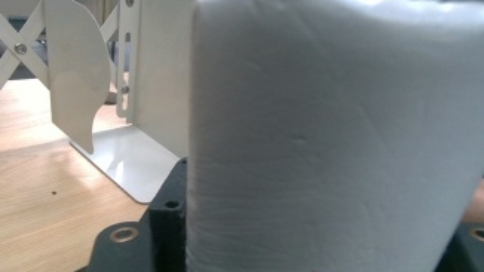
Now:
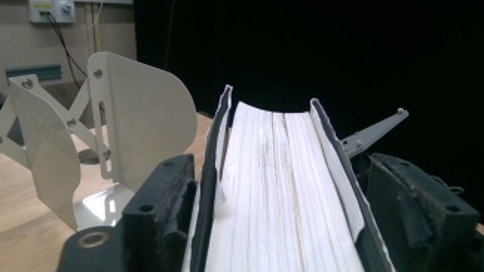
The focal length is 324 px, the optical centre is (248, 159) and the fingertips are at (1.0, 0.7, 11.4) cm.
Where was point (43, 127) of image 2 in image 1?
[68, 45]
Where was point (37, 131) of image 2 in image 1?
[61, 50]
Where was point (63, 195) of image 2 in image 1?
[80, 123]
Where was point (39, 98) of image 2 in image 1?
[77, 5]
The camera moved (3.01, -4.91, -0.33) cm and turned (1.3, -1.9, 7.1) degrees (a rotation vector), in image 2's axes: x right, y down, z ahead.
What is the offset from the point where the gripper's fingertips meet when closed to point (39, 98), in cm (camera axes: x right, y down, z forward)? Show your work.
In image 1: (77, 5)
Lens distortion: small
Without the rotation = (77, 5) rotated by (-1.3, 1.9, -7.1) degrees = (75, 37)
Shift in y = 37 - 98 = -61 px
Pixels from centre = 37 - 159 = -122 px
Depth = (focal length * move down - pixels from centre * move ahead) / shift = (324 * (-4.91) - (-122) * (-0.33)) / (-61) = (-1590.84 - 40.26) / (-61) = -1631.1 / (-61) = 26.7 cm
Right of the camera ≈ -17.4 cm
Down from the camera ≈ -5.0 cm
Offset = (right, down, depth) - fingertips = (-17.4, -5.0, 26.7) - (1.0, 0.7, 11.4) = (-18.4, -5.7, 15.3) cm
If I closed now, would that point be between the fingertips? no
